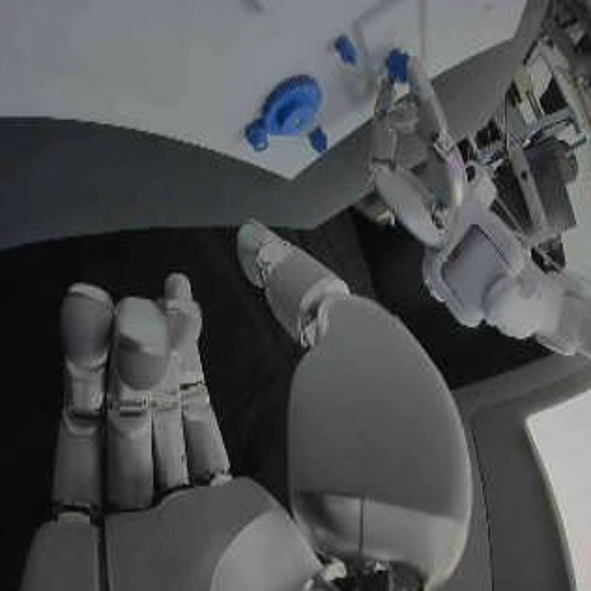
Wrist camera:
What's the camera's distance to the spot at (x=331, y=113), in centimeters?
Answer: about 28.3cm
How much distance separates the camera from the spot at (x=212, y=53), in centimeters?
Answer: about 13.8cm
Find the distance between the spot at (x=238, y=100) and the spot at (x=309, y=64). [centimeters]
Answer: about 6.7cm
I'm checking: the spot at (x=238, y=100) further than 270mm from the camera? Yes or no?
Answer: no
